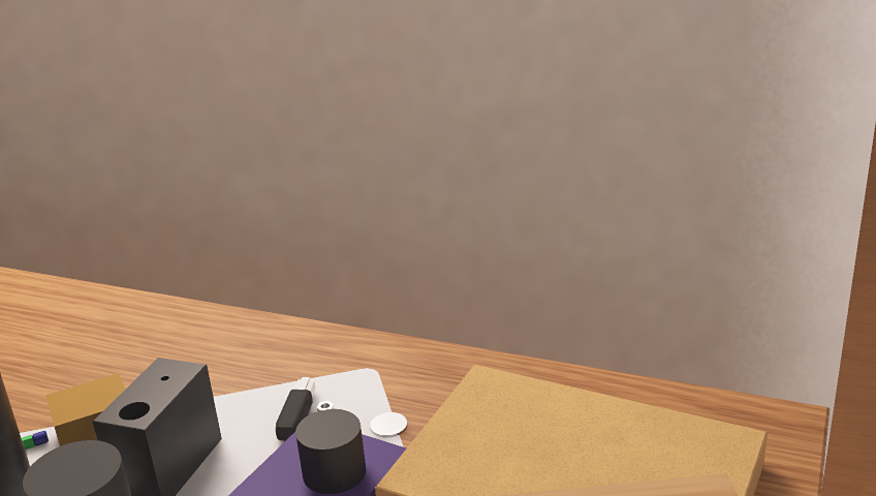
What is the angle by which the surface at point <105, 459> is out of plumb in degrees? 90
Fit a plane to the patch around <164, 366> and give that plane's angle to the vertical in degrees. 90
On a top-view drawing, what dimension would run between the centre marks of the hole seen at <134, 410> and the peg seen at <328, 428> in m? 0.115
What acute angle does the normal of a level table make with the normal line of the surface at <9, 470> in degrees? 90
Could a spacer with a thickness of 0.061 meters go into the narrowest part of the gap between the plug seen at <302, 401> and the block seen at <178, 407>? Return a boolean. False
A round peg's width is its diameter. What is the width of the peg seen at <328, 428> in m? 0.037
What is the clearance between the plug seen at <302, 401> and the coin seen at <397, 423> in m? 0.043
